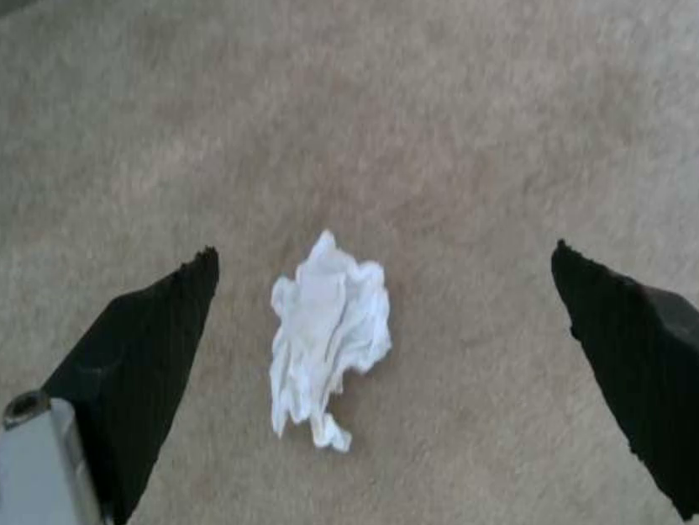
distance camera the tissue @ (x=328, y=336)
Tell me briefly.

Estimated at 28.7 centimetres.

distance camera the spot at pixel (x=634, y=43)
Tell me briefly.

I'd say 34.4 centimetres.

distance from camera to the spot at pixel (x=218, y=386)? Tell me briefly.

It's 30.6 centimetres away.

